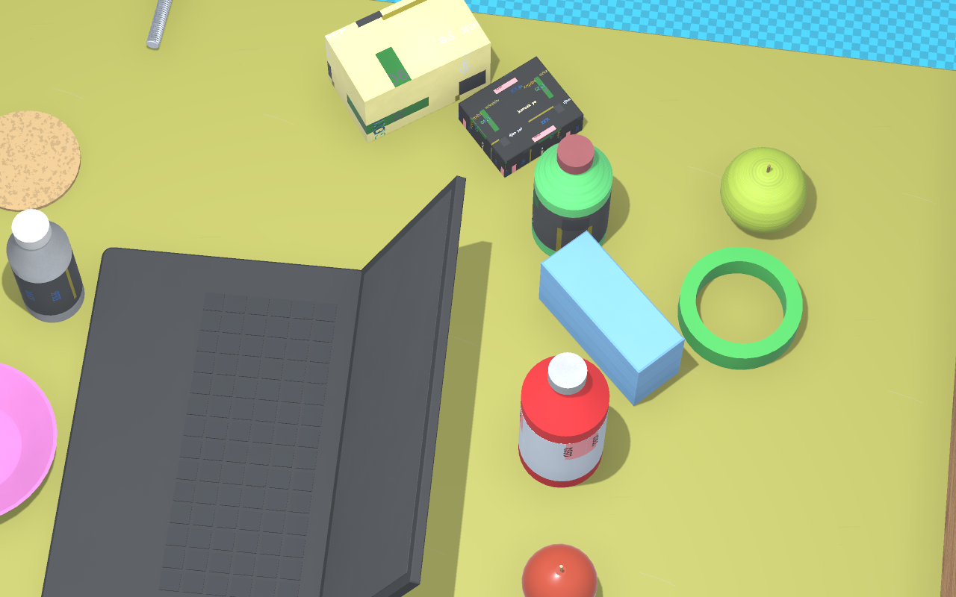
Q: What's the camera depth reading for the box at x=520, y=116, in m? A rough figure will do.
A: 2.2 m
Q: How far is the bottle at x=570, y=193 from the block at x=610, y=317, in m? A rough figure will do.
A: 0.1 m
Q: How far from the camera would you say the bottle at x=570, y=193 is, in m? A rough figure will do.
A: 2.1 m
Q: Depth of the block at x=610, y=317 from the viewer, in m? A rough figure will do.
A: 2.1 m
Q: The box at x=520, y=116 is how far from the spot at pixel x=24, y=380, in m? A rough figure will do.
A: 0.5 m
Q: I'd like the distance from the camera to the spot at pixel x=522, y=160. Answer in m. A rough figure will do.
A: 2.2 m
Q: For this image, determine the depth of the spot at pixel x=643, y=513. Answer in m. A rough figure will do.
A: 2.1 m
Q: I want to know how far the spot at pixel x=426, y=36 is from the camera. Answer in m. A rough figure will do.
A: 2.2 m
